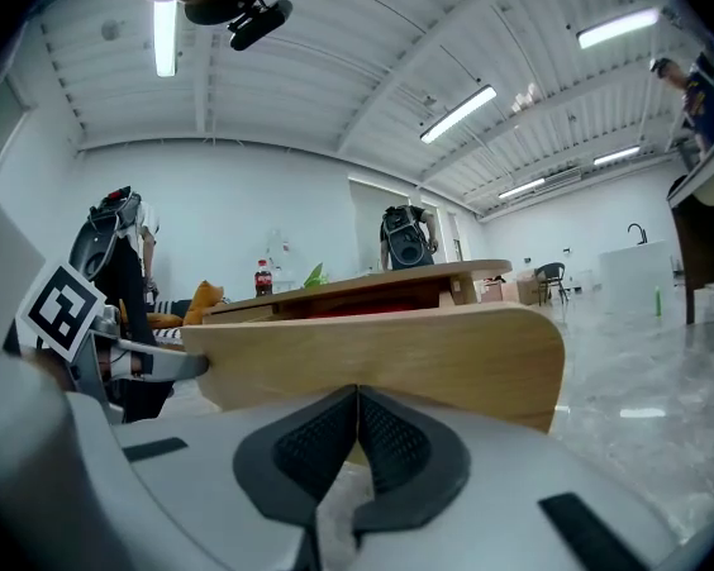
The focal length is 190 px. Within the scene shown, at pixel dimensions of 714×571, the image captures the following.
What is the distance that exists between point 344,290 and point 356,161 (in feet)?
10.469

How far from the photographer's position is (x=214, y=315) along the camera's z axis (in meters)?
0.498

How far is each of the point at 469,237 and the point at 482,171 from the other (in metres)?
1.690

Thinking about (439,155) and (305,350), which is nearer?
(305,350)

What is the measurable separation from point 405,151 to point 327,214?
186.5 cm

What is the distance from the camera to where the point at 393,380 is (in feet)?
0.270

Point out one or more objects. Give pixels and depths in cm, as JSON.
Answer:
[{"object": "panel", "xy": [391, 353], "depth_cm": 8.2}]

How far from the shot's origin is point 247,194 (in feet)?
6.662

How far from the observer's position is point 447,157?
2.957 m

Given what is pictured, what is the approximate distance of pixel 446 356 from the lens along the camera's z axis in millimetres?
73

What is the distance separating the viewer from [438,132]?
2057mm

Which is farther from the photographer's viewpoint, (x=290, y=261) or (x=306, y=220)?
(x=306, y=220)

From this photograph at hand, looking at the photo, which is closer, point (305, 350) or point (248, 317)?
point (305, 350)

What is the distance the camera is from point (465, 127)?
208.1 cm

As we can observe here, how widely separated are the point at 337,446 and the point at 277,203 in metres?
2.598

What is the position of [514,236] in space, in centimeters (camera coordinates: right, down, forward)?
(423.2, -137.8, 422.2)

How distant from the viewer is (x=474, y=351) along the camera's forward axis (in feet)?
0.225

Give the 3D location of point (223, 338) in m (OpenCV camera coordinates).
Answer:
(-0.124, 0.048, 0.154)
